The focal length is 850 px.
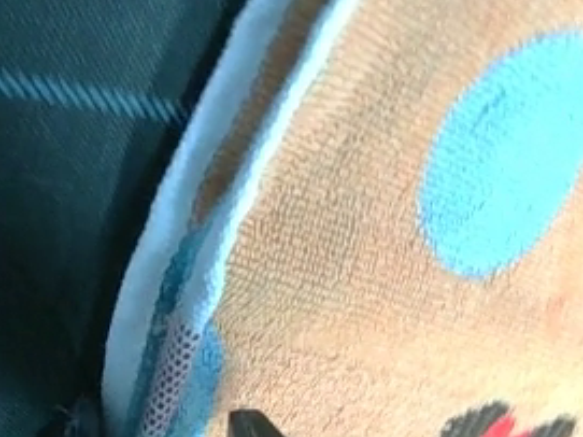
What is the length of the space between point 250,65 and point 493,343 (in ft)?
0.307

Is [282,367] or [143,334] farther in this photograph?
[282,367]

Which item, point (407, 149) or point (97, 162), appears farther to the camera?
point (407, 149)

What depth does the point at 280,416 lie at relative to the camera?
164mm

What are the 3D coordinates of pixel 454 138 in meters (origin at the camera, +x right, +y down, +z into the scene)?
(0.028, -0.013, 0.154)

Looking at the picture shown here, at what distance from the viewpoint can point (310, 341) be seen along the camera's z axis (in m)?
0.157

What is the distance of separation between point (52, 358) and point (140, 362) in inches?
0.59

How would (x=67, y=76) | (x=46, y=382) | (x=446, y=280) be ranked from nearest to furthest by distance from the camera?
1. (x=67, y=76)
2. (x=46, y=382)
3. (x=446, y=280)

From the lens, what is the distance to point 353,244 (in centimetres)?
15.2

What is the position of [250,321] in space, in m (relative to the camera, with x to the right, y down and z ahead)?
(-0.007, 0.018, 0.147)

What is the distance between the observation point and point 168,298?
5.29 inches

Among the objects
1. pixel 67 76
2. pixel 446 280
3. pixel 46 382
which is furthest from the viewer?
pixel 446 280

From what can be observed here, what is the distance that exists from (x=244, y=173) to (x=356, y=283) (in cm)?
3.6

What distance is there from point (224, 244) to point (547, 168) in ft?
0.235

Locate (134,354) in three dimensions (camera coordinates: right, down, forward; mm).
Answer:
(-26, 22, 135)

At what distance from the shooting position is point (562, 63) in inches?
6.33

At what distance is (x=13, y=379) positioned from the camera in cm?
13.4

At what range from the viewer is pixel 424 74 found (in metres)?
0.144

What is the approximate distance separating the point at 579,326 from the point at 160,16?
0.130 meters

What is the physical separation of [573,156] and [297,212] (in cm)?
6.4

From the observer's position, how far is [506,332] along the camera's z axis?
189 millimetres

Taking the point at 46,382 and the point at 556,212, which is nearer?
the point at 46,382

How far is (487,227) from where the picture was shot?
170 millimetres
